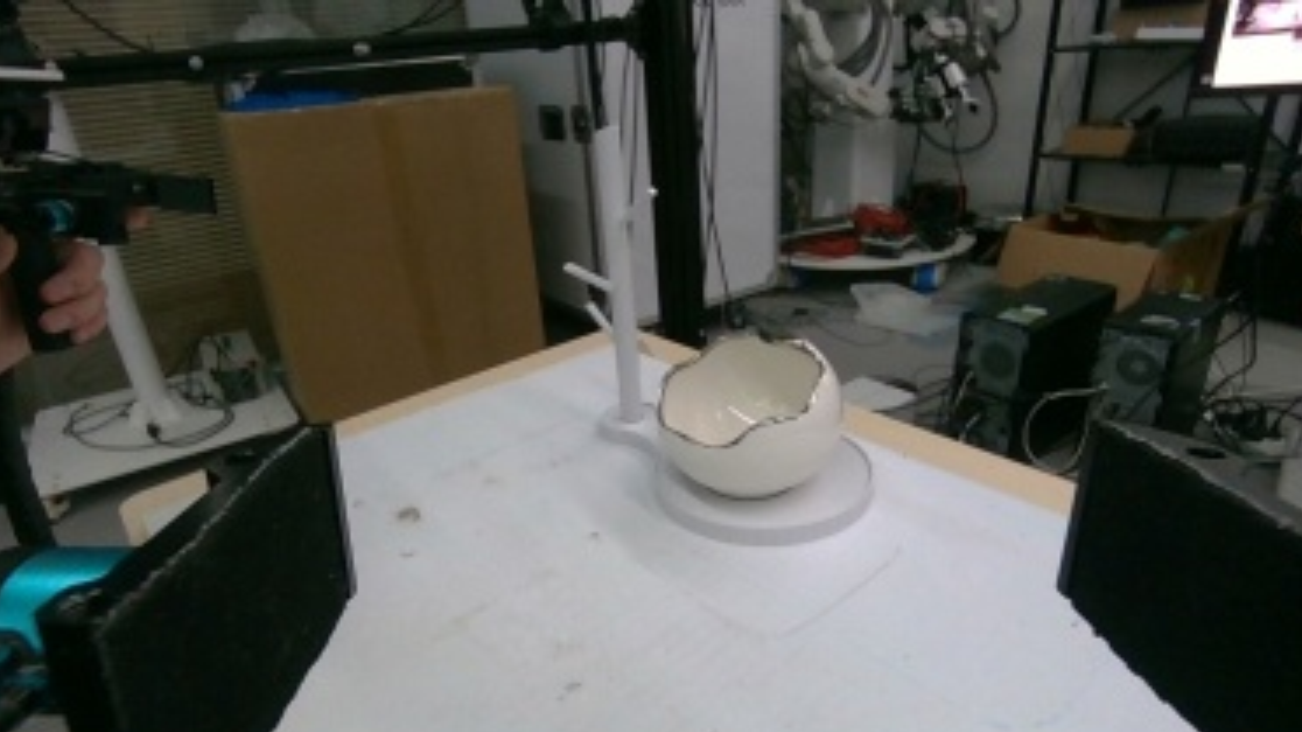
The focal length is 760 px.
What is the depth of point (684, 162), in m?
1.532
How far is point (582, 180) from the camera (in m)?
2.380
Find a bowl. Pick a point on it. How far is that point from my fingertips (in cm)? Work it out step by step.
Where the fingertips would meet: pixel (682, 463), depth: about 11.2 cm
Bowl: pixel (750, 397), depth: about 59.6 cm
Ahead = object depth - fingertip depth = 59.6 - 11.2 = 48.4 cm
Right of the fingertips: about 9.1 cm
Down from the fingertips: about -2.3 cm
Distance = sqrt(ahead^2 + right^2 + down^2) = sqrt(48.4^2 + 9.1^2 + (-2.3)^2) = 49.3 cm
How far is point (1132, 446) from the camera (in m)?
0.080
